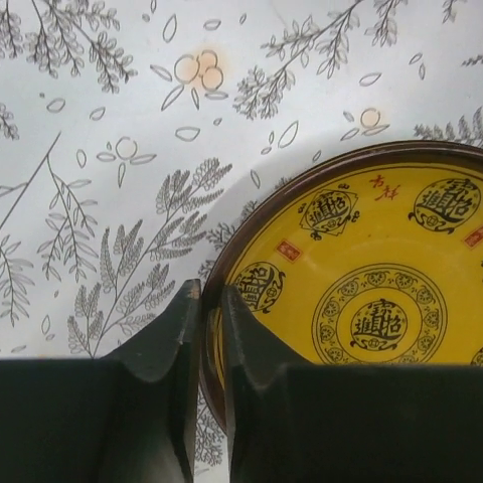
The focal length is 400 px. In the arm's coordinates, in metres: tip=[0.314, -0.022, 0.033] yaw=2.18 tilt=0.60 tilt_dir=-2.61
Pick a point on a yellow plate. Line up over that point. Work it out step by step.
Yellow plate: pixel (383, 303)
Going straight down, the gripper lands at: (210, 292)
Error right in the image ≈ 0.072 m
Error up in the image ≈ -0.009 m
Image right, in the arm's axes = (cos(yaw), sin(yaw)) = (cos(2.18), sin(2.18)) = (-0.572, 0.820)
Image up, in the arm's axes = (-sin(yaw), cos(yaw)) = (-0.820, -0.572)
Move = error right × image right + error up × image up = 0.072 × (-0.572, 0.820) + (-0.009) × (-0.820, -0.572) = (-0.034, 0.064) m
Goal = tip + move = (0.314, -0.022) + (-0.034, 0.064) = (0.280, 0.042) m
Distance to move = √((-0.034)² + 0.064²) = 0.072 m
Lined up before moving (within 0.02 m)? 0.072 ≥ 0.02, so no
